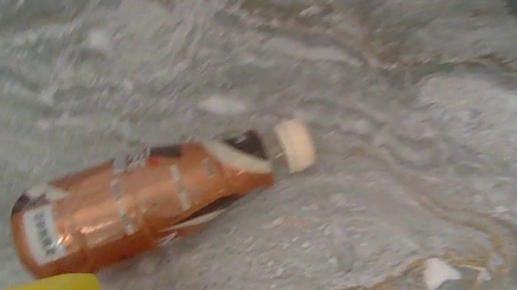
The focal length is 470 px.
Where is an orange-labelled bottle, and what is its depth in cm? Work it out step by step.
Pixel: (97, 217)
Opposite edges: (15, 246), (314, 144)
Apparent size = √((314 - 15)² + (246 - 144)²) = 316 px
Actual size ≈ 16.4 cm
Distance from the camera = focal length × actual size / apparent size = 470 × 16.4 / 316 = 24.4 cm
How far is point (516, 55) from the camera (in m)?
0.331
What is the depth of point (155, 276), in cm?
28.4
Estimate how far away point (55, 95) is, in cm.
32.8
